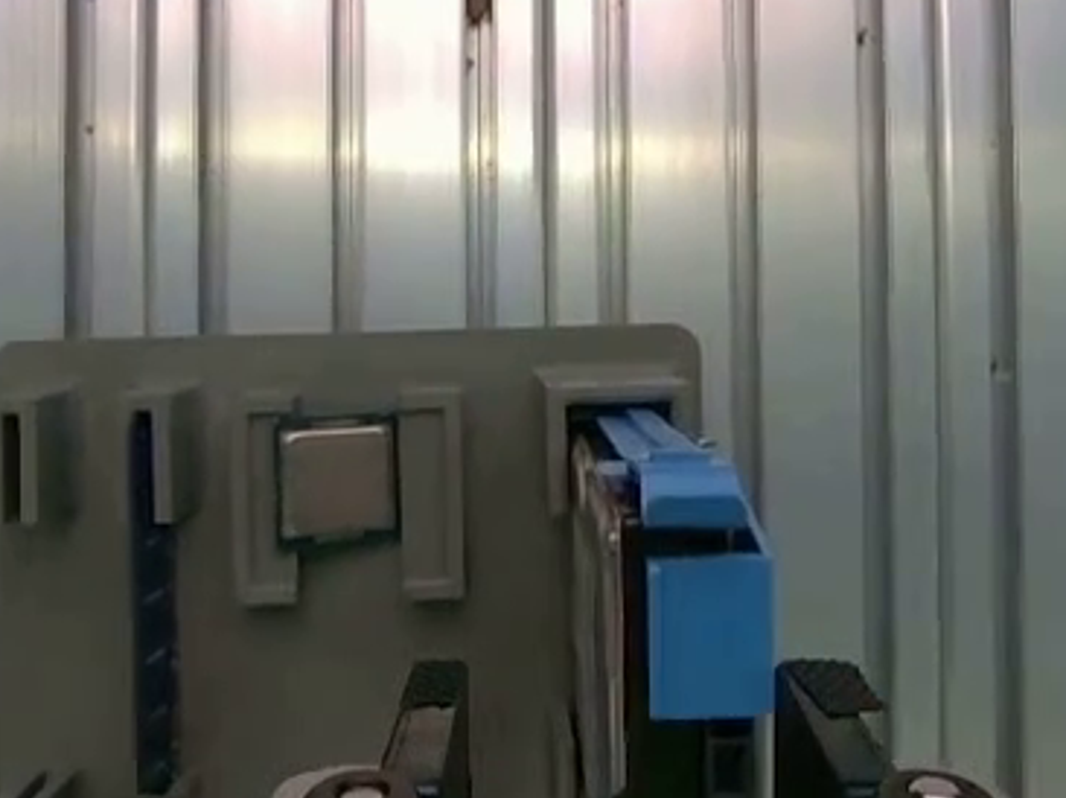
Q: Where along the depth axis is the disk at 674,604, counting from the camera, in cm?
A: Estimated at 18.7cm.
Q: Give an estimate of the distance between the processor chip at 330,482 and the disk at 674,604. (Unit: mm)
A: Close to 161mm.
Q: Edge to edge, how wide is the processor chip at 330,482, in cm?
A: My estimate is 3.2cm.
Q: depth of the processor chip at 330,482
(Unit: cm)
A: I'd estimate 32.6cm.
